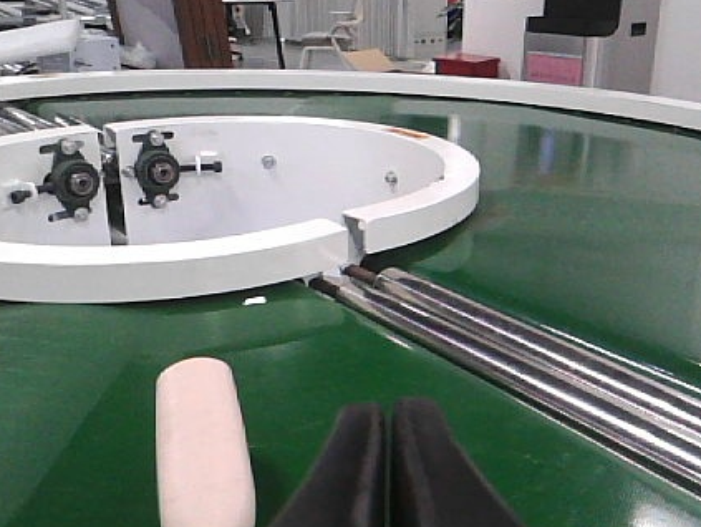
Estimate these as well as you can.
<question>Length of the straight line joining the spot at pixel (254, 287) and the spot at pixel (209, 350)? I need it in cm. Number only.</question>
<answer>11.1</answer>
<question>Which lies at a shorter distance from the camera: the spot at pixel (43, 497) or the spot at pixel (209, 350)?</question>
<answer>spot at pixel (43, 497)</answer>
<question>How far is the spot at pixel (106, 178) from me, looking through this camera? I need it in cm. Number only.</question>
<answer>110.6</answer>
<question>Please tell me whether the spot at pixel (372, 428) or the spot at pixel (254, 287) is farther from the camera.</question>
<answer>spot at pixel (254, 287)</answer>
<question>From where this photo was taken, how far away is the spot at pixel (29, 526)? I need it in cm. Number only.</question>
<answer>39.5</answer>
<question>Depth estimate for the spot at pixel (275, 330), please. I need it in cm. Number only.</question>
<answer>59.4</answer>
